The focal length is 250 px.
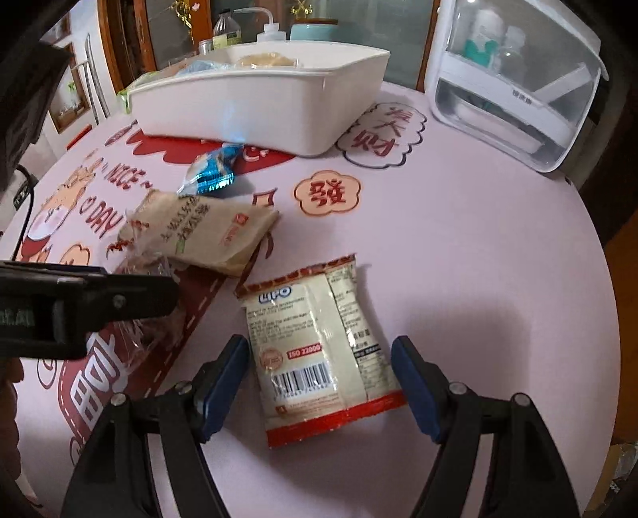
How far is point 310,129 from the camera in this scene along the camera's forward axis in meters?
0.171

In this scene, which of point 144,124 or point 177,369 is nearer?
point 177,369

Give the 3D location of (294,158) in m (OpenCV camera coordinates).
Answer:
(-0.023, -0.104, 0.201)

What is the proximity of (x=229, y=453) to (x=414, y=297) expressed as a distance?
134 millimetres

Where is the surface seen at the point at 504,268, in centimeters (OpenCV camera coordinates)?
(14.4, -0.5, 15.1)

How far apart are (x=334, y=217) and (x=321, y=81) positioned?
0.101m

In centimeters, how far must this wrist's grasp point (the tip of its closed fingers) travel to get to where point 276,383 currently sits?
3.7

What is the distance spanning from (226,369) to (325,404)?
0.046 meters

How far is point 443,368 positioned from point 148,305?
0.149 metres

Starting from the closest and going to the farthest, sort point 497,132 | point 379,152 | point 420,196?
1. point 420,196
2. point 379,152
3. point 497,132

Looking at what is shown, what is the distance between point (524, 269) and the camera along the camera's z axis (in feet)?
0.494

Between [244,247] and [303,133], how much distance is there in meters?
0.111

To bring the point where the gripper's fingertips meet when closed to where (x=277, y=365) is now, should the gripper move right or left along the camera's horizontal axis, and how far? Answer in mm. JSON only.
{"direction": "left", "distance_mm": 20}

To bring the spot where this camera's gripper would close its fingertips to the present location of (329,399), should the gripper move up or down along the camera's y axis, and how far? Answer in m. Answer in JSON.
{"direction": "down", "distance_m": 0.019}

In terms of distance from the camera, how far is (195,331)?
122 millimetres

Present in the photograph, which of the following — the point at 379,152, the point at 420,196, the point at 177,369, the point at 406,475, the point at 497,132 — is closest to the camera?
the point at 406,475

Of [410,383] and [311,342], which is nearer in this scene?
[410,383]

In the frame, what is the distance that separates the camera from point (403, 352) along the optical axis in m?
0.098

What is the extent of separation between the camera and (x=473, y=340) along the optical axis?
0.404 feet

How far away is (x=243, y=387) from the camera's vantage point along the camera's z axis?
0.356 feet

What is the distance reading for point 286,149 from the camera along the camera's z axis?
0.645 ft

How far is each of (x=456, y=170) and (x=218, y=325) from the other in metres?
0.257

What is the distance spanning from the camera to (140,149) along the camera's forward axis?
22.9 centimetres

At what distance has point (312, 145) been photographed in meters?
0.186

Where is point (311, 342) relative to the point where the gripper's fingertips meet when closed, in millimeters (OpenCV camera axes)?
(-5, -5, -22)

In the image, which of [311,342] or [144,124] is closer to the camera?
[311,342]

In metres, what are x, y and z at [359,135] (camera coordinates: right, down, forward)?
(0.043, -0.150, 0.230)
